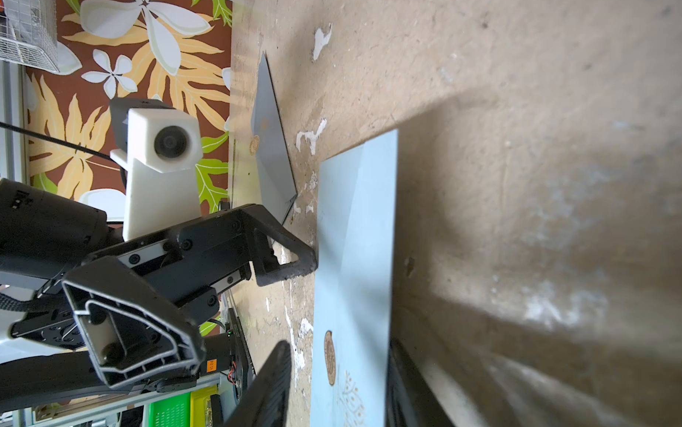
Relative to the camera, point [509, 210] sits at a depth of 0.077 metres.
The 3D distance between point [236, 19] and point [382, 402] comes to 0.720 metres.
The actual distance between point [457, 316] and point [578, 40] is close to 0.082 metres.
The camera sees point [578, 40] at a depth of 0.063 metres.
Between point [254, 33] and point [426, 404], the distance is 0.485 metres.
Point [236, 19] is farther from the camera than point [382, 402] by 0.462 metres.
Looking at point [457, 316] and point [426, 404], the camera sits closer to point [426, 404].
